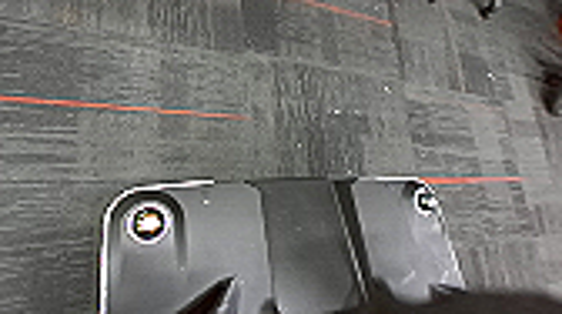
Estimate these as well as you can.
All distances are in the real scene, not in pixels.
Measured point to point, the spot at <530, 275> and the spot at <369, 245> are 108.2 cm apart.
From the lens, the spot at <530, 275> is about 119.2 cm away.
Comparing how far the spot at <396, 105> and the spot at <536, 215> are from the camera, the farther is the spot at <536, 215>.
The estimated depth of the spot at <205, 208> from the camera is 45.9 cm.
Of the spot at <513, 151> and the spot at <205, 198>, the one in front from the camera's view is the spot at <205, 198>.
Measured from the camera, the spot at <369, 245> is 57.1 cm away.
